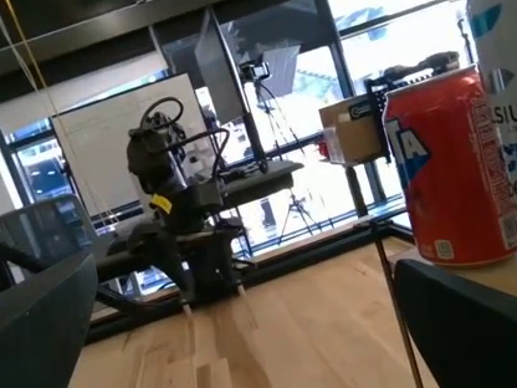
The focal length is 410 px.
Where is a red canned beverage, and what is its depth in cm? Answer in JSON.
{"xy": [439, 123], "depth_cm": 24.3}
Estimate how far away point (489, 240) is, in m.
0.247
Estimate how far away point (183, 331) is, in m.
0.671
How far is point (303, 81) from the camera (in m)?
3.817
